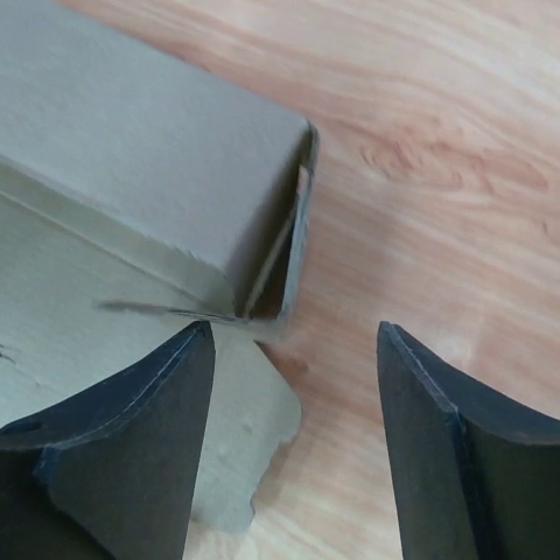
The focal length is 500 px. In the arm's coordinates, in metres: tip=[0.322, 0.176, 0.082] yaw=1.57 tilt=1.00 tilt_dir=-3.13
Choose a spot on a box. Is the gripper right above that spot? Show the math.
Box: at (78, 216)
Spot straight below the gripper: (286, 338)
Error right in the picture ≈ -0.093 m
Error up in the picture ≈ 0.055 m
Picture right, in the arm's axes = (cos(yaw), sin(yaw)) = (cos(1.57), sin(1.57)) = (0.001, 1.000)
Picture up, in the arm's axes = (-sin(yaw), cos(yaw)) = (-1.000, 0.001)
Move = error right * picture right + error up * picture up = -0.093 * (0.001, 1.000) + 0.055 * (-1.000, 0.001) = (-0.055, -0.093) m
Target = tip + move = (0.322, 0.176) + (-0.055, -0.093) = (0.267, 0.083) m
Distance to move = sqrt((-0.055)^2 + (-0.093)^2) = 0.108 m
Lined up (within 0.02 m)? 0.108 >= 0.02, so no
